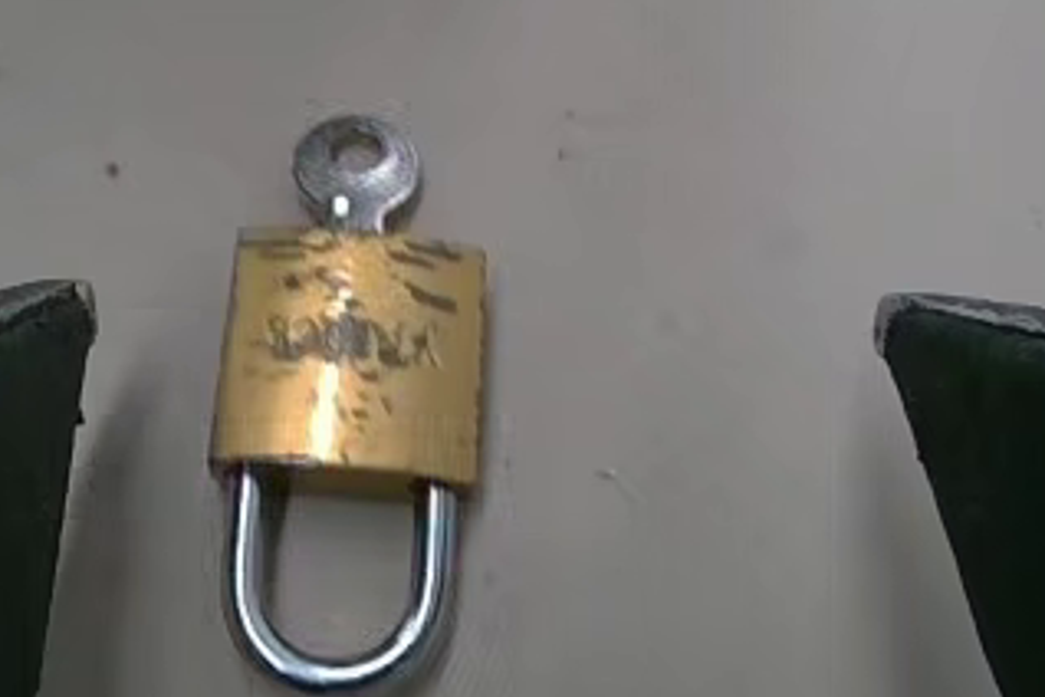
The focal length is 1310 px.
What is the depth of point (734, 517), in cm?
12.0
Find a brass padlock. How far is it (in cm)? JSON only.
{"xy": [356, 320], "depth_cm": 11.6}
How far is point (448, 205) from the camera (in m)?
0.134
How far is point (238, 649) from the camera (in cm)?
11.0
